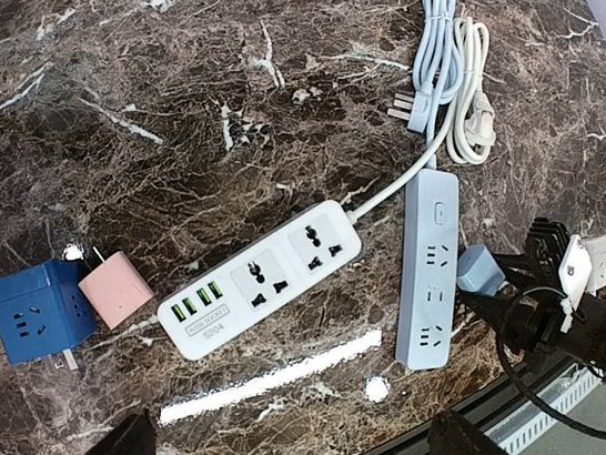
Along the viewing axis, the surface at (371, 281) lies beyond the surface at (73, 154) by 2.3 inches.
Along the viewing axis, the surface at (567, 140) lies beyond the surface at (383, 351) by 3.4 inches.
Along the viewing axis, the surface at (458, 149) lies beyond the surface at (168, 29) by 1.8 inches.
